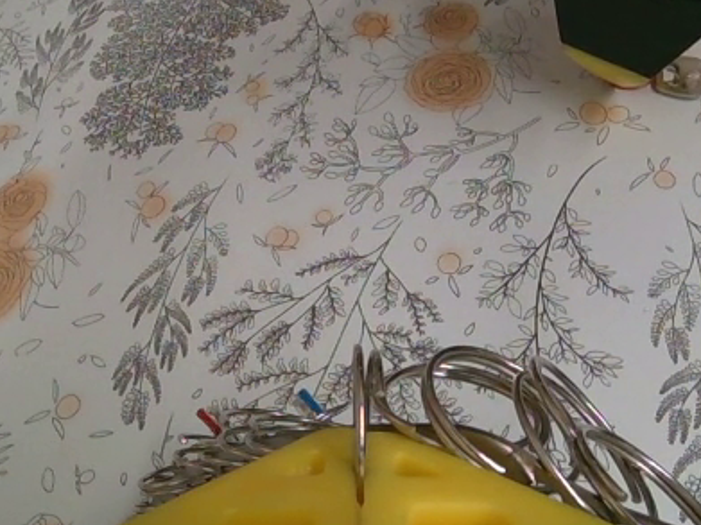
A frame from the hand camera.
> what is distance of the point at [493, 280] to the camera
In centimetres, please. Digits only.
25.6
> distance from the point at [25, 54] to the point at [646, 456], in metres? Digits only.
0.357
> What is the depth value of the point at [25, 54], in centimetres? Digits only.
37.5
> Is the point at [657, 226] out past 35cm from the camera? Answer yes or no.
no
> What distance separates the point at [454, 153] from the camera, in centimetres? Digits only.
29.0
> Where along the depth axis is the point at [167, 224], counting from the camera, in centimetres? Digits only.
29.4
